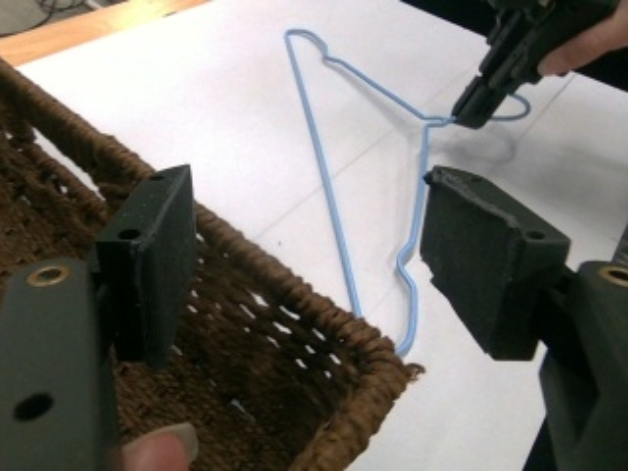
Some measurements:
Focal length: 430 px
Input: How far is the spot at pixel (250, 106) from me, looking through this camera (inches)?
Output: It's about 15.2 in away.
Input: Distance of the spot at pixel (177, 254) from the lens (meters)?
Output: It's roughly 0.094 m from the lens.
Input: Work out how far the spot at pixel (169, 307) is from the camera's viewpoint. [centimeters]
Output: It's about 8.9 cm away.
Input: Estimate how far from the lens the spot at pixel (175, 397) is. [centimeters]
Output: Around 21.2 cm.
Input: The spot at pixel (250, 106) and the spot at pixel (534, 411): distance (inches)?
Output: The distance is about 12.4 in.
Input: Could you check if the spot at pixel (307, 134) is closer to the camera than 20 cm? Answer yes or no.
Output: No
